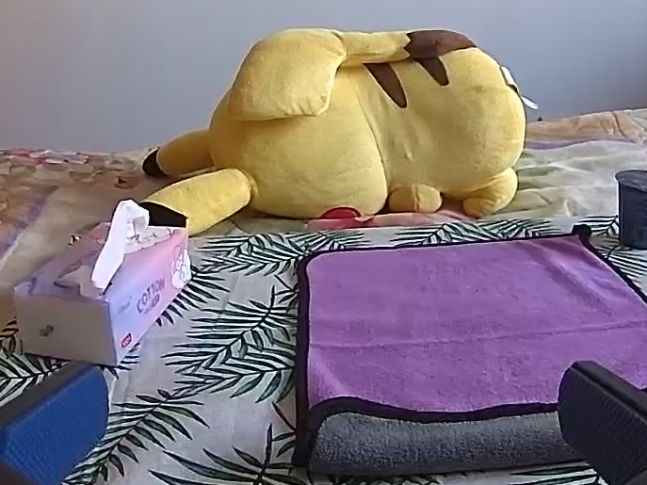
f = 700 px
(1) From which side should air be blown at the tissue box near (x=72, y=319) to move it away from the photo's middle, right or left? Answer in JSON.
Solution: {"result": "right"}
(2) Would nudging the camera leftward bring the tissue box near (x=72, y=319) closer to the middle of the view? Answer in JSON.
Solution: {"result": "yes"}
